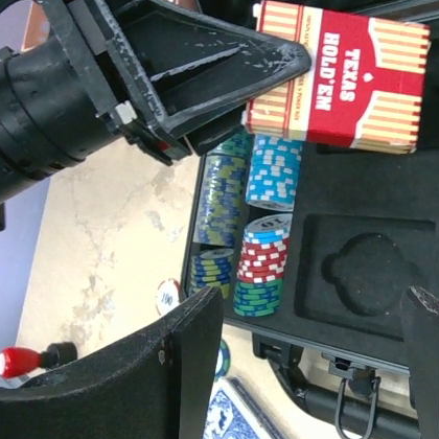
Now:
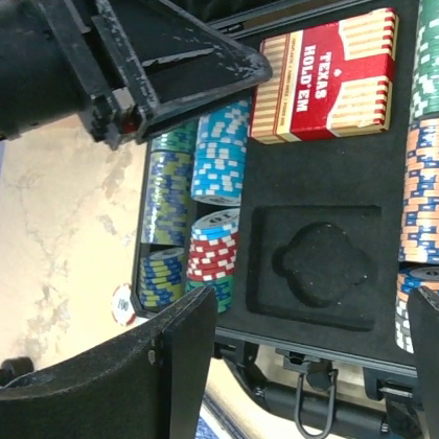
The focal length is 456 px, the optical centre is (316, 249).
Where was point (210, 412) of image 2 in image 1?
[249, 409]
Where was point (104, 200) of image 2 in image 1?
[153, 196]
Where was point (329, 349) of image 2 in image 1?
[375, 357]
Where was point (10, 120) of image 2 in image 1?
moved
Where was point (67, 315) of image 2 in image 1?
[112, 305]
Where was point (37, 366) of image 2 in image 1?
[80, 352]
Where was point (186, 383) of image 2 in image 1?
on the gripper
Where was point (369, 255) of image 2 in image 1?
[420, 268]
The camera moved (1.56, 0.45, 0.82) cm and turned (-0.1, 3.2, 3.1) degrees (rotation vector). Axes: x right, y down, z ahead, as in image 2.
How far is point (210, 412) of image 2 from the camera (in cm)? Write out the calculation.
Same point in image 1: (249, 409)
Lens distortion: small
With the camera's turn undone = (249, 409) rotated by (0.1, -3.2, -3.1) degrees = (232, 414)
Parallax in x = 232 - 210 = 22 px
Pixels from centre = 232 - 316 = -84 px
Depth = (focal length * move right - pixels from centre * move ahead) / parallax = (456 * 1.56 - (-84) * 0.82) / 22 = (711.36 - (-68.88)) / 22 = 780.24 / 22 = 35.5 cm
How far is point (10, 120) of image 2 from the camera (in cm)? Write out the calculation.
Same point in image 1: it moved, so can't triangulate
Depth ~ 21.0 cm
